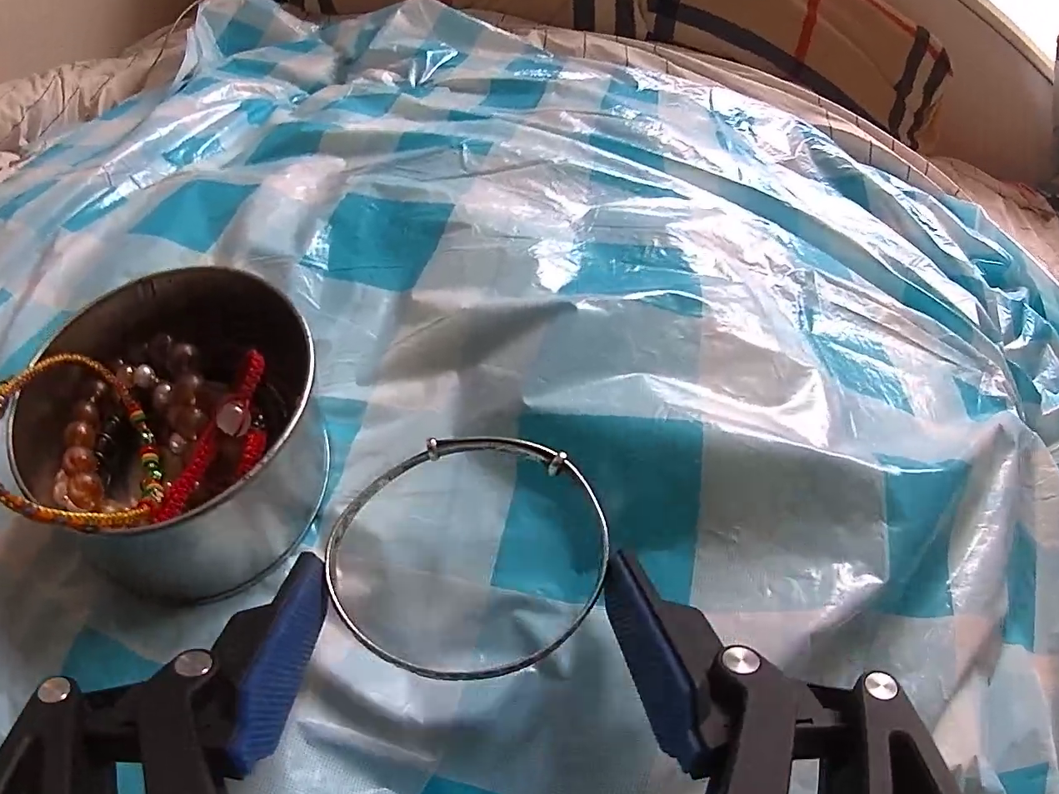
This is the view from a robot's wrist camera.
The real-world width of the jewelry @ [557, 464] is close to 7.8 cm.
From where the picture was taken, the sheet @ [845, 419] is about 14.0 cm away.
